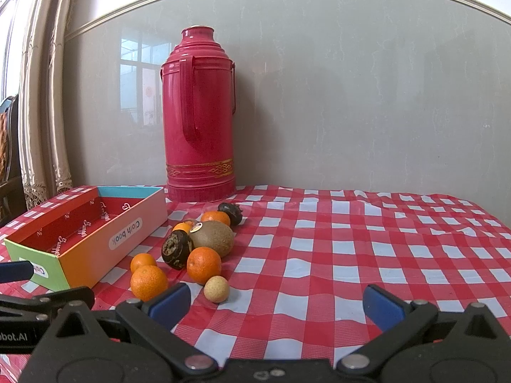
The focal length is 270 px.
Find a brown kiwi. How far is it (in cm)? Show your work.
Pixel: (212, 234)
Edges: (192, 229), (233, 244)
Apparent size = √((233 − 192)² + (244 − 229)²) = 44 px
True size ≈ 5.3 cm
Depth = focal length × true size / apparent size = 270 × 5.3 / 44 = 32.5 cm
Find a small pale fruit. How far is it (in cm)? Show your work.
Pixel: (216, 289)
Edges: (216, 275), (216, 303)
Apparent size = 303 − 275 = 28 px
True size ≈ 2.6 cm
Depth = focal length × true size / apparent size = 270 × 2.6 / 28 = 25.1 cm
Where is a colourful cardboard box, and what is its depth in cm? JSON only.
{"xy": [52, 237], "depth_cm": 31.9}
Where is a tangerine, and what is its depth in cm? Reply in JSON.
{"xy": [205, 262], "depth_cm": 26.1}
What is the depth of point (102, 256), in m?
0.267
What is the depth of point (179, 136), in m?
0.458
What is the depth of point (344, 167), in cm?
59.2
